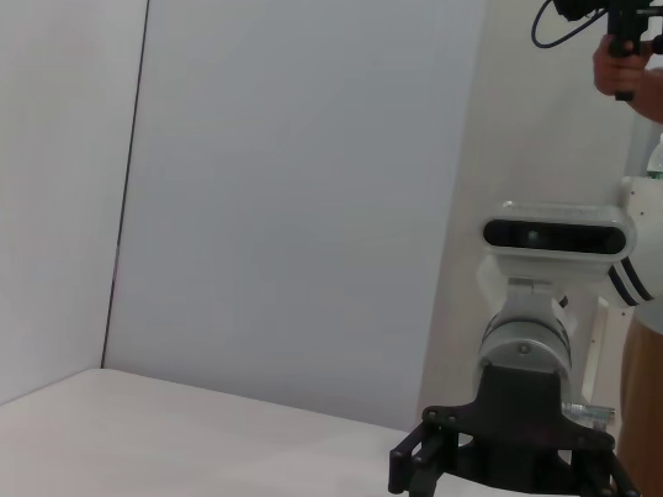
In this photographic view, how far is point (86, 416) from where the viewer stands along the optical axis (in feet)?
2.467

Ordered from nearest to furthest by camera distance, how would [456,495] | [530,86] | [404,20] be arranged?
[456,495] → [404,20] → [530,86]

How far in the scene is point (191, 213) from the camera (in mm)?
889

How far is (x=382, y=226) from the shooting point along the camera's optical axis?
2.935 feet

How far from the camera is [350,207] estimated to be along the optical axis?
88.9 cm

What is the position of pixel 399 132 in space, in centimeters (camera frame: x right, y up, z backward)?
(8.0, 13.6, -87.8)

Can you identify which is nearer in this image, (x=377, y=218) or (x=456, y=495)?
(x=456, y=495)

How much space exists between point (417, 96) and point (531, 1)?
0.895 m

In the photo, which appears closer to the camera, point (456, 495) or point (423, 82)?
point (456, 495)

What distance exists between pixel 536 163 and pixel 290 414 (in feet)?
3.378

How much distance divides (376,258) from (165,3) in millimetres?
382

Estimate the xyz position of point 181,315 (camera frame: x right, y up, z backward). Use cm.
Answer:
(-18.0, -8.0, -90.4)

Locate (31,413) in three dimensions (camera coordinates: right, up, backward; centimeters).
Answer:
(-29.0, -16.0, -73.5)

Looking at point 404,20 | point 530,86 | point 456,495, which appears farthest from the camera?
point 530,86

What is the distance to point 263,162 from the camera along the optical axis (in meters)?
0.879

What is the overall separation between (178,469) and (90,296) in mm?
286

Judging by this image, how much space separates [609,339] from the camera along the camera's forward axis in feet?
6.149

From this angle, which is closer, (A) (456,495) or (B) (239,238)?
(A) (456,495)

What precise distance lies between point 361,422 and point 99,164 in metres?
0.414

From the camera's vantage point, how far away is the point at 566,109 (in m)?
1.657

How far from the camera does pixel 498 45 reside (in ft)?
5.336

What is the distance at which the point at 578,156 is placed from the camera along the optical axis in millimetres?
1681

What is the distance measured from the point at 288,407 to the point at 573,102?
1094 millimetres
